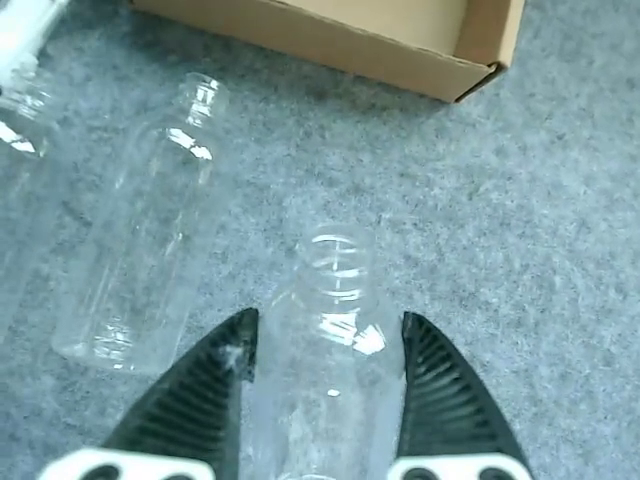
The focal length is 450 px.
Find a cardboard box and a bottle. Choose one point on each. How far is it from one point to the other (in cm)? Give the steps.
Cardboard box: pixel (405, 49), depth: about 17.3 cm
Bottle: pixel (132, 287), depth: about 18.7 cm
Difference across the image: about 14.4 cm
Depth difference = 18.7 - 17.3 = 1.4 cm
Straight-line distance = sqrt(difference across the image^2 + depth difference^2) = sqrt(14.4^2 + 1.4^2) = 14.5 cm
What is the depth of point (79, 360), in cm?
18.3
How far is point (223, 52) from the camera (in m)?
0.198
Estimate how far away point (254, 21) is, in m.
0.178
